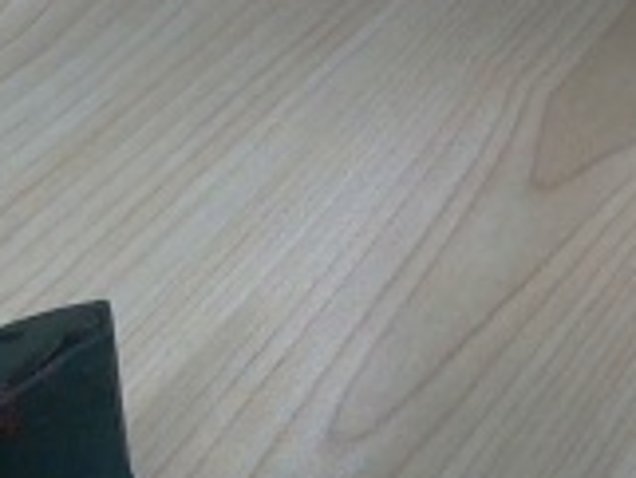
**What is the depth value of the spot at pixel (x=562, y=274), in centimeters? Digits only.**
14

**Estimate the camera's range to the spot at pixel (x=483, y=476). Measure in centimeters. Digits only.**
12

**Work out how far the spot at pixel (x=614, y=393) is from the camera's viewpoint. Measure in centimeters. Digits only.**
12

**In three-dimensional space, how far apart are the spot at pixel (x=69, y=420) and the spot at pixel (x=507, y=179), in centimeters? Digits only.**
10

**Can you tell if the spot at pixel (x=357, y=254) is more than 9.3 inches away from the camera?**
no

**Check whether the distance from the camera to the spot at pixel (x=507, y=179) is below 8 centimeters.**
no

